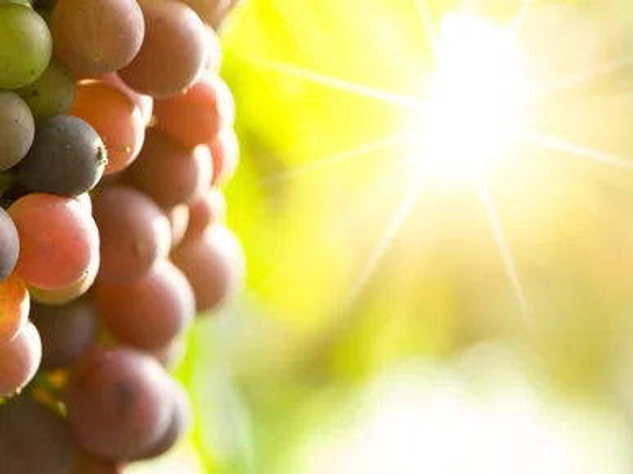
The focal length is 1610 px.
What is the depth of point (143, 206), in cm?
26.2
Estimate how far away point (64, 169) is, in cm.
23.3
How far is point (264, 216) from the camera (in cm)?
34.5
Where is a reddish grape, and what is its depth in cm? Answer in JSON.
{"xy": [116, 402], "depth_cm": 26.9}
